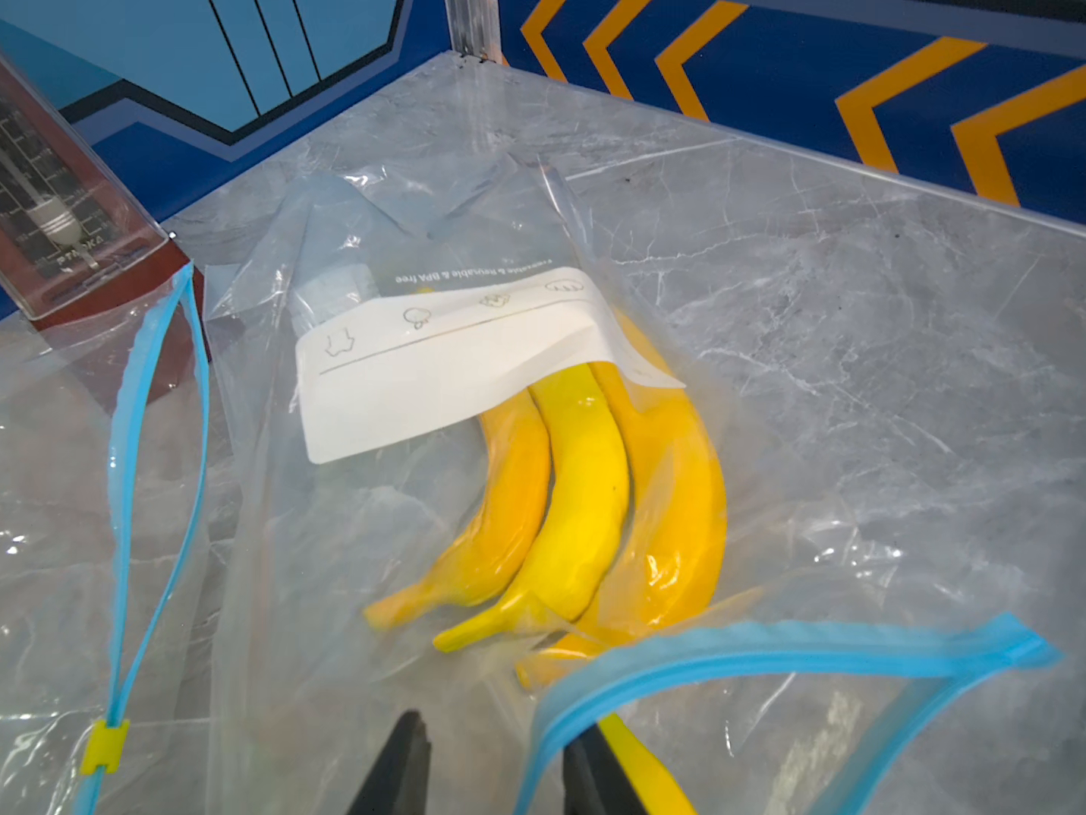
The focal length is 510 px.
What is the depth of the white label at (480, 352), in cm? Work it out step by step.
True span ≈ 4.9 cm
Edge pixels: (467, 288), (492, 406)
Span in pixels = sqrt((492 - 467)^2 + (406 - 288)^2) = 121 px
Depth = focal length * true span / span in pixels = 510 * 4.9 / 121 = 20.7 cm
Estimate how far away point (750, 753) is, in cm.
18.5
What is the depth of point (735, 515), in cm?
23.4
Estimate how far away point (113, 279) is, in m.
0.272
